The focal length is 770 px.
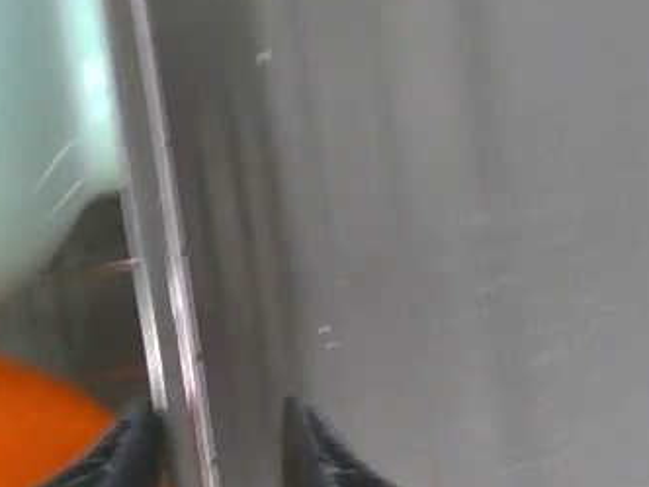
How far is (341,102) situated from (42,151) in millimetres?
113

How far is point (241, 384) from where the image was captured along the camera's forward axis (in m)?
0.234

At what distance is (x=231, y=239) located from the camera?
23.4cm

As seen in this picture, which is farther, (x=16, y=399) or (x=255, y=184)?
(x=255, y=184)

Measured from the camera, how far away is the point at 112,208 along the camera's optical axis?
0.768ft

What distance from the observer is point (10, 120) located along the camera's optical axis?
130 millimetres

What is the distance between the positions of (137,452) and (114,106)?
2.52 inches

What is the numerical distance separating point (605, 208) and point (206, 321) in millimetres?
120

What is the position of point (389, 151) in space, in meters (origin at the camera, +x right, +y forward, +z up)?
(0.018, 0.230, 0.026)

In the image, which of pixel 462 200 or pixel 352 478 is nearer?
pixel 352 478

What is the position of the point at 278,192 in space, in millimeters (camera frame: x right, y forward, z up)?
(-14, 233, 15)

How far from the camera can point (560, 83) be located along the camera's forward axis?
226mm

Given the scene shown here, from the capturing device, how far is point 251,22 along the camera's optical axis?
0.233m

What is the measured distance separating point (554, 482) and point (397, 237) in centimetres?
8.5

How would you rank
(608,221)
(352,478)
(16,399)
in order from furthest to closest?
(608,221) > (16,399) > (352,478)

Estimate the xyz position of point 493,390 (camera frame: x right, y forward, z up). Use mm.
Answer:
(49, 228, -43)

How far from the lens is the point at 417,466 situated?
0.755 feet

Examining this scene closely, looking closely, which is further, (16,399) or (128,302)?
(128,302)

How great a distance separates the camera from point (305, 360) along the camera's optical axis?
23.3 cm

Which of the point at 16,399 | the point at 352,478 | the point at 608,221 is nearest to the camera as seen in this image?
the point at 352,478

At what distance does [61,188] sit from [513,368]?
144 mm

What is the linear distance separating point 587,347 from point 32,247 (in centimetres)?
15.8

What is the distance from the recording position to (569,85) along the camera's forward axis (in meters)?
0.226
